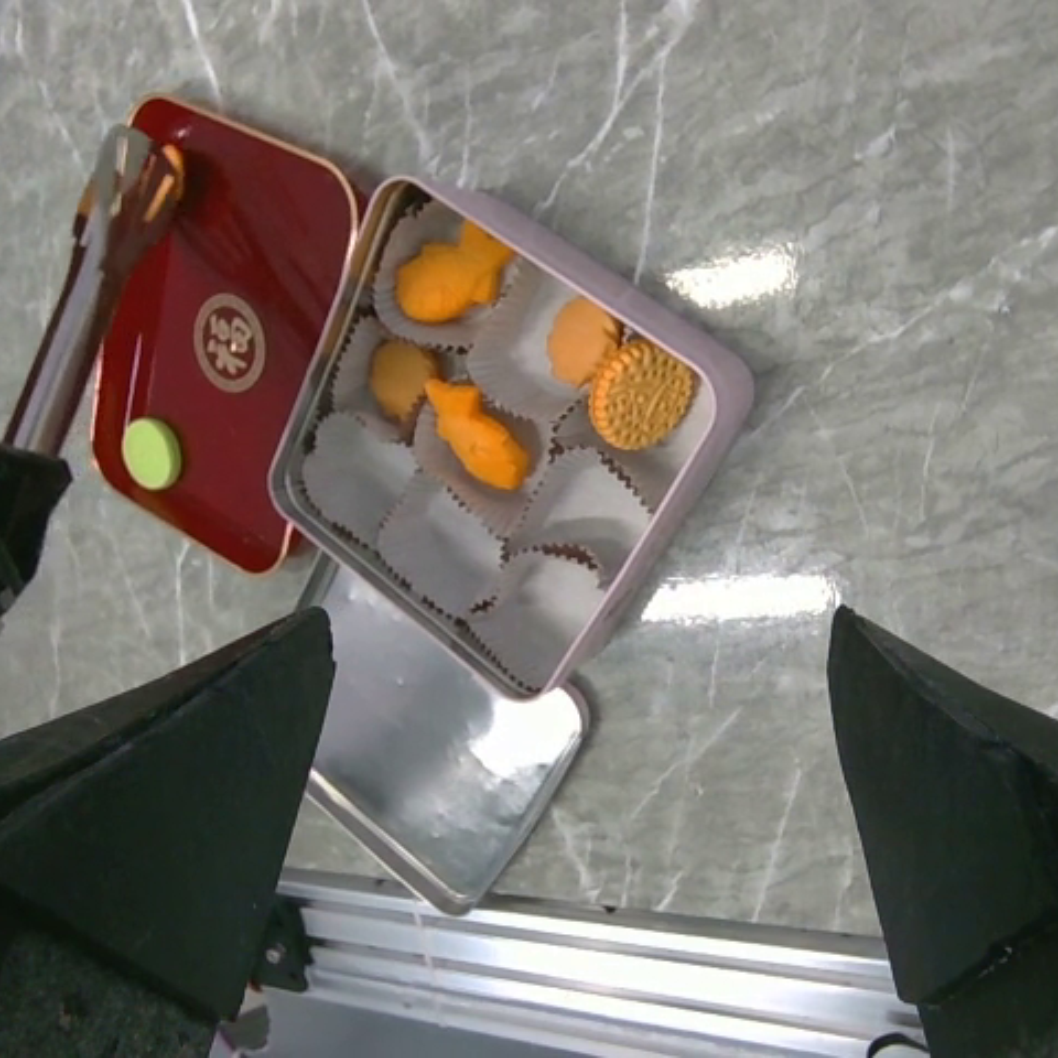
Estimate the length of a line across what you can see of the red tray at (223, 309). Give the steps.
Real span ≈ 24.2 cm
Edge pixels: (174, 525), (251, 132)
Span in pixels = √((251 - 174)² + (525 - 132)²) = 400 px
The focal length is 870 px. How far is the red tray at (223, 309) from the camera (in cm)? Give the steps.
Depth = focal length · real span / span in pixels = 870 · 24.2 / 400 = 52.6 cm
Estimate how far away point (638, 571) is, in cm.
39.5
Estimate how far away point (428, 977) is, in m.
0.552
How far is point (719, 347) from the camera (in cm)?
37.1
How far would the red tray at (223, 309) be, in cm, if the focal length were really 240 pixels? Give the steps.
Depth = focal length · real span / span in pixels = 240 · 24.2 / 400 = 14.5 cm
